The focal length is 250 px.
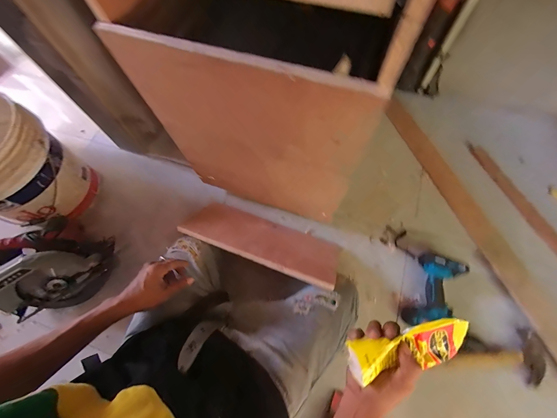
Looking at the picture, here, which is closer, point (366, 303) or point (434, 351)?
point (434, 351)

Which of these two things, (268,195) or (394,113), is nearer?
(268,195)

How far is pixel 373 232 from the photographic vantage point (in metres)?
0.779

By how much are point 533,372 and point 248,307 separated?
721 millimetres

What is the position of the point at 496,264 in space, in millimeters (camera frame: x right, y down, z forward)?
(604, 152, 690)

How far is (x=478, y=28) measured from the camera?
0.789 meters

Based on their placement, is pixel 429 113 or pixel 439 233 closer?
pixel 439 233

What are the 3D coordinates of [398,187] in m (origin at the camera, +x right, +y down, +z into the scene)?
(0.381, -0.069, 0.789)

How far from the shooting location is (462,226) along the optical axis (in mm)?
757

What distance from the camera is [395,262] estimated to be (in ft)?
2.424

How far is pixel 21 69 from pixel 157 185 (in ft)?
3.645

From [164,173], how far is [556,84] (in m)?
1.380

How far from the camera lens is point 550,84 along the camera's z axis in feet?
2.508

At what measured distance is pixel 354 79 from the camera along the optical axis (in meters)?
0.311

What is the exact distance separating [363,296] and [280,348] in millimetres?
324

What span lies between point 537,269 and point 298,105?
2.968 feet

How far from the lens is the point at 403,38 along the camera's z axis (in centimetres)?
25.7

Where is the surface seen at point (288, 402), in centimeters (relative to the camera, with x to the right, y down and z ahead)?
(1.7, 32.3, 41.7)

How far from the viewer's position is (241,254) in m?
0.629

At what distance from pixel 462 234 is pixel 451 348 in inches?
20.48

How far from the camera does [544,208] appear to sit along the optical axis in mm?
788

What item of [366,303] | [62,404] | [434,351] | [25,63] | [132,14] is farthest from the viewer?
[25,63]

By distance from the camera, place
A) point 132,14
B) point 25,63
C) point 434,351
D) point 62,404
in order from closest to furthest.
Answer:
point 62,404, point 434,351, point 132,14, point 25,63
